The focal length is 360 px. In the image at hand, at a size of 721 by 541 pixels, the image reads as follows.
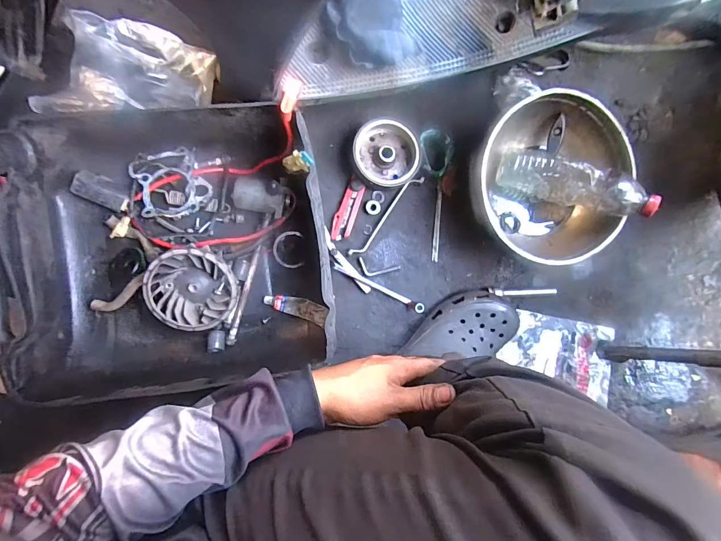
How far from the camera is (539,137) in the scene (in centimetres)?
63.2

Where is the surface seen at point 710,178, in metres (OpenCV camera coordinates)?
(0.624, -0.164, 0.636)

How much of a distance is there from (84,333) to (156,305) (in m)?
0.130

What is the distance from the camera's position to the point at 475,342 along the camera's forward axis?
581mm

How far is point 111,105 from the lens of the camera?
54.5 cm

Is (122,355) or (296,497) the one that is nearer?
(296,497)

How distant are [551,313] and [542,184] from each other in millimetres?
230

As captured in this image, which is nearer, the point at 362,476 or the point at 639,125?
the point at 362,476

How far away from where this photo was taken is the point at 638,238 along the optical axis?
0.629 metres

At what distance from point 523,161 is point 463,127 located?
115 mm

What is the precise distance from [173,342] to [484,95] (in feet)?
2.132

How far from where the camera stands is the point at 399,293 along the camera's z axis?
0.623 meters

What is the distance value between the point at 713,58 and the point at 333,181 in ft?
2.369

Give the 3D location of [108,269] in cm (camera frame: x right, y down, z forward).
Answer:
(-39.8, -0.2, 58.4)

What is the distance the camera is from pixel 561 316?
644 millimetres

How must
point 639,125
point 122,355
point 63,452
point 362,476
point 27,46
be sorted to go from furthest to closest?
point 639,125, point 122,355, point 27,46, point 63,452, point 362,476

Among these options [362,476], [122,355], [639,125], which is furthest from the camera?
[639,125]

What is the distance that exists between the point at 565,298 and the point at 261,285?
0.535m

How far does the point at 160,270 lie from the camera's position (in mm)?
520

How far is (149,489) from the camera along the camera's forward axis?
10.65 inches

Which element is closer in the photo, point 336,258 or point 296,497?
point 296,497

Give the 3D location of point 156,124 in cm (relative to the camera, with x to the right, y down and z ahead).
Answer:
(-26.5, -19.0, 48.0)

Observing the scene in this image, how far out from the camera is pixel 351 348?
627mm
